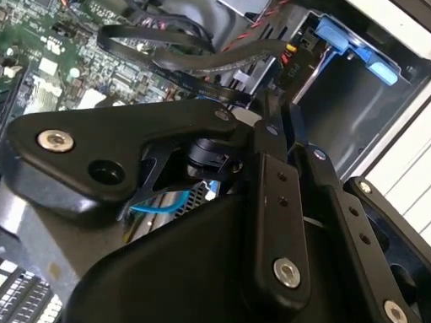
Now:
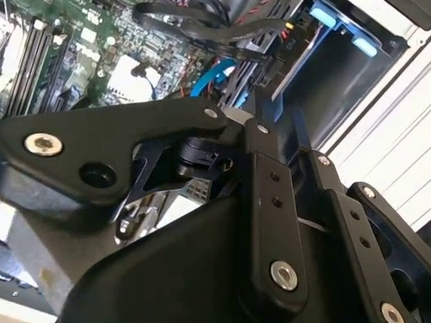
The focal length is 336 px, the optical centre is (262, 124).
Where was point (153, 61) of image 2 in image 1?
[124, 96]
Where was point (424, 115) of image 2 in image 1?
[426, 148]
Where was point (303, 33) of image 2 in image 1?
[308, 57]
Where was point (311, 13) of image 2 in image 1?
[317, 32]
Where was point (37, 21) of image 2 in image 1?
out of view
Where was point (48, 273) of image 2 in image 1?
on the gripper
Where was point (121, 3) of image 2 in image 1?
[87, 30]
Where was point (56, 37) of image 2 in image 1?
[7, 69]
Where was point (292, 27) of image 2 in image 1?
[294, 49]
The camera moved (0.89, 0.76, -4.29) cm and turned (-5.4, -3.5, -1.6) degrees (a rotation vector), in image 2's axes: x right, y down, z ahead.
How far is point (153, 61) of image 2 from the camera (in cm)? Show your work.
Same point in image 1: (124, 96)
Lens distortion: small
With the camera's turn undone = (124, 96) rotated by (5.4, 3.5, 1.6) degrees = (147, 61)
Parallax in x = 147 − 153 = -6 px, too small to triangulate
Estimated depth ≈ 35.6 cm
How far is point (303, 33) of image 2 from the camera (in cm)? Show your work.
Same point in image 1: (308, 57)
Lens distortion: small
With the camera's turn undone = (308, 57) rotated by (5.4, 3.5, 1.6) degrees = (333, 24)
Parallax in x = 333 − 303 = 30 px
Pixels from centre = 333 − 262 = 71 px
Depth = (focal length × move right − pixels from centre × move ahead) ÷ parallax = (336 × 0.89 − 71 × (-4.29)) ÷ 30 = (299.04 − (-304.59)) ÷ 30 = 603.63 ÷ 30 = 20.1 cm
